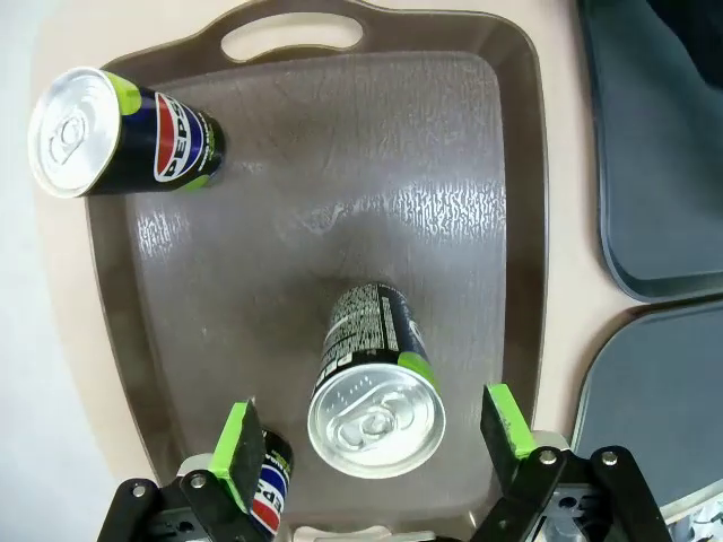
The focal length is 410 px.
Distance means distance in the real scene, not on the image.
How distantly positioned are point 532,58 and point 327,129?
0.13 metres

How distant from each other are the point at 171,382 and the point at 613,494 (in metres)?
0.28

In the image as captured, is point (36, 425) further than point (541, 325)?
Yes

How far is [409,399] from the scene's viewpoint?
14.1 cm

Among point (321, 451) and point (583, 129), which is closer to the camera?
point (321, 451)

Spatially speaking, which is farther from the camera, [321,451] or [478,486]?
[478,486]

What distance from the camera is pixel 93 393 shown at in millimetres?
281

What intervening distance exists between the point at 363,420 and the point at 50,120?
170mm

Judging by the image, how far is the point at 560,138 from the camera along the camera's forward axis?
232 millimetres

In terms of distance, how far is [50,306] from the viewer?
0.850ft

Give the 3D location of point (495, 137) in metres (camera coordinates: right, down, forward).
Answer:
(0.077, -0.095, 0.229)

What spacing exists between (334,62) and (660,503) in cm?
52.6

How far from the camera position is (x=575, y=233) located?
9.81 inches

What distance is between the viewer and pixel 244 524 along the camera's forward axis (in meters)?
0.08

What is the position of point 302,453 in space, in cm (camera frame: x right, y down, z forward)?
(-5.1, 12.2, 28.9)

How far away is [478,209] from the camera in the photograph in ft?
0.79

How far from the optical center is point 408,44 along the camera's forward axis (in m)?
0.21

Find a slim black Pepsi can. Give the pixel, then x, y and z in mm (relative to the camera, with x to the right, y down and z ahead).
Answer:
[377, 408], at (3, 42, 142)
